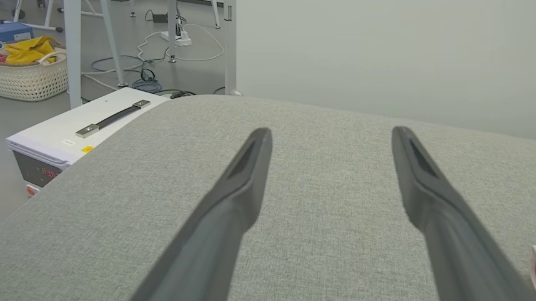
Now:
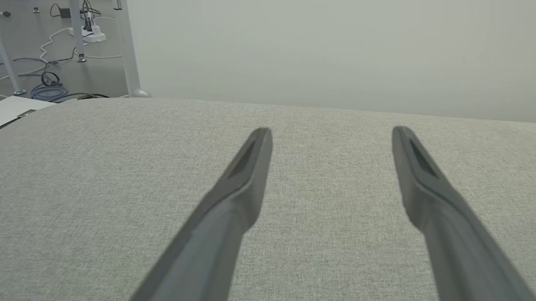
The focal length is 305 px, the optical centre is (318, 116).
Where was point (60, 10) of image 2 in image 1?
[153, 16]
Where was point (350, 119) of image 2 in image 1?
[436, 131]
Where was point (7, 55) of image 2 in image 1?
[117, 52]
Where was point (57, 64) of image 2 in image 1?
[151, 63]
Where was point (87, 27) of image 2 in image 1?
[177, 32]
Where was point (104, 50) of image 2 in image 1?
[189, 53]
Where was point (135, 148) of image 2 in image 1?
hidden
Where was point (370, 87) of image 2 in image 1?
[446, 104]
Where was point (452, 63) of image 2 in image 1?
[533, 86]
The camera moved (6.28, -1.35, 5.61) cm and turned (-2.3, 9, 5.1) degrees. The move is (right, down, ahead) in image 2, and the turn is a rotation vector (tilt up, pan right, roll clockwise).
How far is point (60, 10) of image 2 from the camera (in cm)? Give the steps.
Same point in image 1: (153, 16)
Lens distortion: too large to triangulate
Depth by eye ≈ 196.9 cm
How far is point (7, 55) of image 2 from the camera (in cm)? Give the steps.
Same point in image 1: (117, 52)
Lens distortion: too large to triangulate
Depth by eye ≈ 102.9 cm
